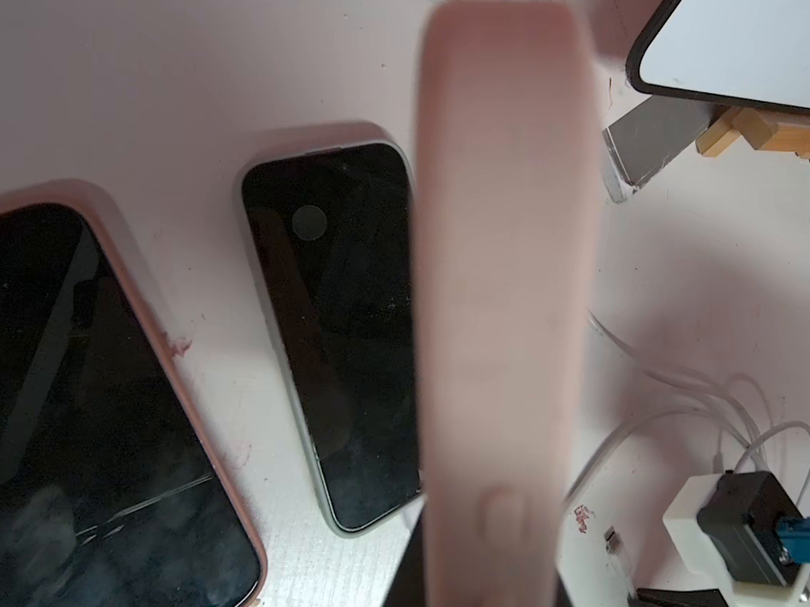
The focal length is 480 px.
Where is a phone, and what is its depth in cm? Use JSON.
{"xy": [325, 202], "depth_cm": 19.8}
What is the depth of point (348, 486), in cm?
19.7
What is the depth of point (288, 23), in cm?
20.4
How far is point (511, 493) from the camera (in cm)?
4.4
